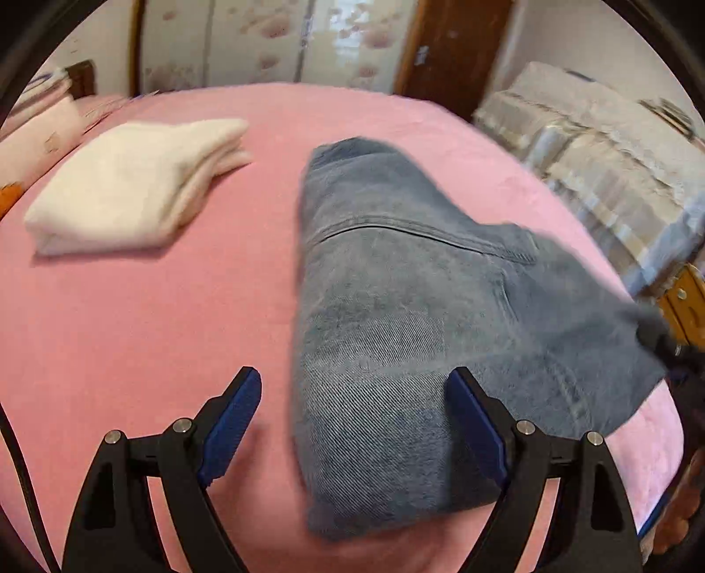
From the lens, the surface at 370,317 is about 139 mm away.
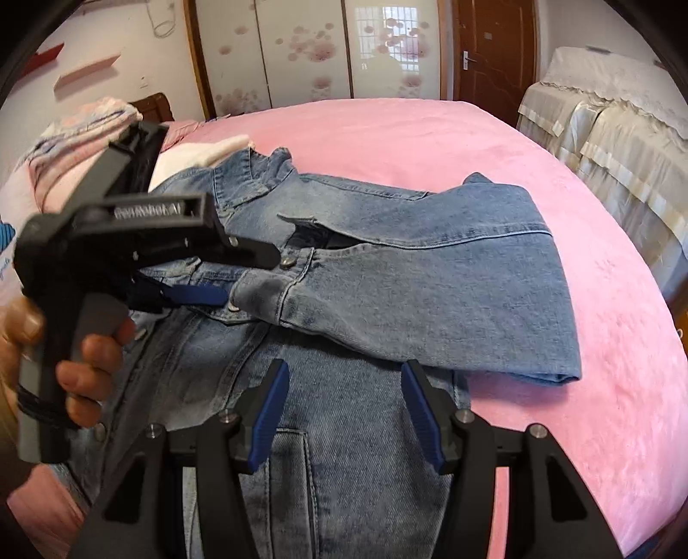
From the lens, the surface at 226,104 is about 1715 mm away.
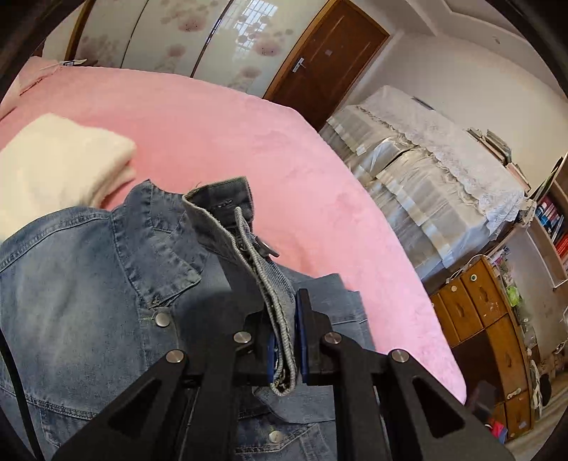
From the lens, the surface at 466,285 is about 796 mm away.
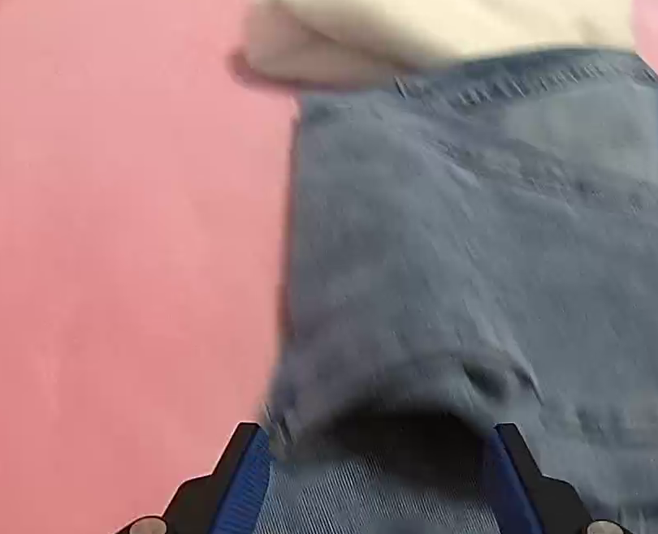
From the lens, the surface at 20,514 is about 139 mm away.
